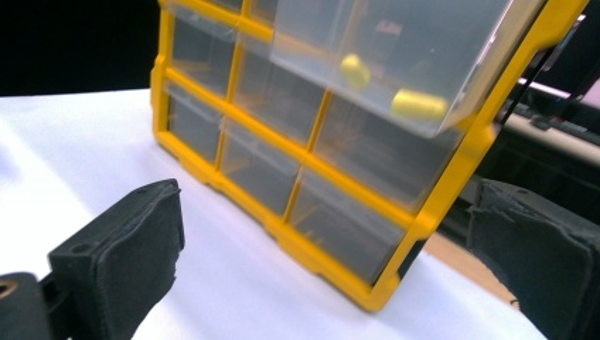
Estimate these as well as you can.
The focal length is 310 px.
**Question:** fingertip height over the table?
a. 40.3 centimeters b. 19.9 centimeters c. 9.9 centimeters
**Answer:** b

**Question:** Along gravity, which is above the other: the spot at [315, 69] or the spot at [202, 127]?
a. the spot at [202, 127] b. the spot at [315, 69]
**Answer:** b

